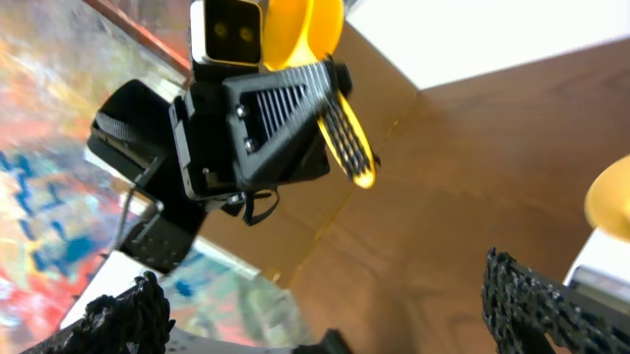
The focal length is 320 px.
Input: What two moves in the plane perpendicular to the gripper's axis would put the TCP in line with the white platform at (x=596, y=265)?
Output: 12.6 inches right, 6.7 inches down.
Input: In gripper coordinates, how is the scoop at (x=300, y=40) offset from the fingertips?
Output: 0.3 inches left, 2.6 inches up, 4.2 inches forward.
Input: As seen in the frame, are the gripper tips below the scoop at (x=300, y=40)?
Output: Yes.
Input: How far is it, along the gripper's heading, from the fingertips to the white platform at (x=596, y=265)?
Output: Approximately 8.4 inches.
